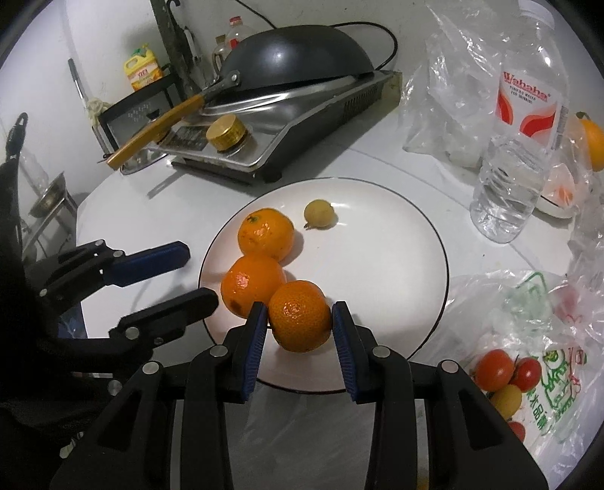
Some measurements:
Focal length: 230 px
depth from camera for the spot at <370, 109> Roughly 40 cm from the viewpoint.
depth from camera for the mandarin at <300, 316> Roughly 11 cm from the viewpoint.
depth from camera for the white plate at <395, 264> Roughly 17 cm from the viewpoint.
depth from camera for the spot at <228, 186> Roughly 29 cm from the viewpoint.
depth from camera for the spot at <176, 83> Roughly 70 cm from the viewpoint.
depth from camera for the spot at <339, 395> Roughly 12 cm from the viewpoint.
